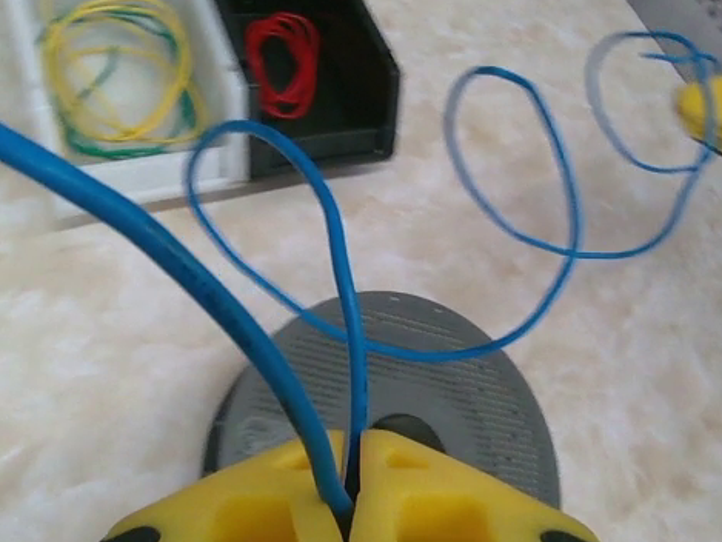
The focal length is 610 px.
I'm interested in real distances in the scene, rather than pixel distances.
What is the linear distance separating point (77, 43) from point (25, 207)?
0.434 feet

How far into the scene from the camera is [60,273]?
0.37 metres

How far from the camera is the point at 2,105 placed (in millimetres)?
392

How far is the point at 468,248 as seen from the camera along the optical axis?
0.49 meters

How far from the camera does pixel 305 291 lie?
42.4cm

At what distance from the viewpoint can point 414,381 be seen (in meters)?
0.35

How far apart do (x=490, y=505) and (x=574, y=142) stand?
579mm

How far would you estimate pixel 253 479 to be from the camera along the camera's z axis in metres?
0.08

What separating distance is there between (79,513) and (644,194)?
55.5 centimetres

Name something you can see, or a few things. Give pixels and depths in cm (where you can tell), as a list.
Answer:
- black spool [479, 391]: 36.5 cm
- blue wire [171, 262]

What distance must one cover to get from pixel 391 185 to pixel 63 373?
274 mm

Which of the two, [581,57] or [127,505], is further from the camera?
[581,57]

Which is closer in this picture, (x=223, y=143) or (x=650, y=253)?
(x=223, y=143)

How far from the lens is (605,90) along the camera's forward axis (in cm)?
65.0

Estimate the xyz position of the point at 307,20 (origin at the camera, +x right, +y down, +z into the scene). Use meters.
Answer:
(-0.045, -0.211, 0.500)

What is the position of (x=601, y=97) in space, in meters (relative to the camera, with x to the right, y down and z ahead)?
(0.255, -0.184, 0.640)

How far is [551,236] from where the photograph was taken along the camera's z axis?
21.00 inches
